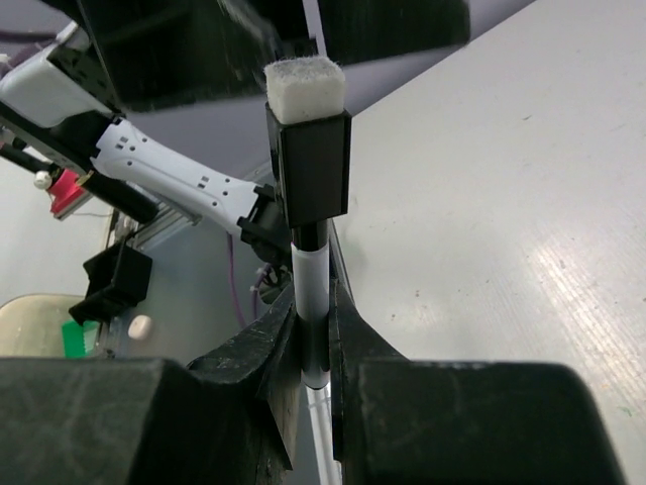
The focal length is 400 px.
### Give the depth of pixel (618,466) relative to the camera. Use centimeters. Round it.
3 cm

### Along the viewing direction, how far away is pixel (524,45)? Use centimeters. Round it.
60 cm

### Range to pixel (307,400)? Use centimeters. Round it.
50 cm

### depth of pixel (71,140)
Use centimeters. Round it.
44 cm

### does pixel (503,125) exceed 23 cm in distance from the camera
Yes

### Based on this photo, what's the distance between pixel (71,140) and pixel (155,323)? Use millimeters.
410 mm

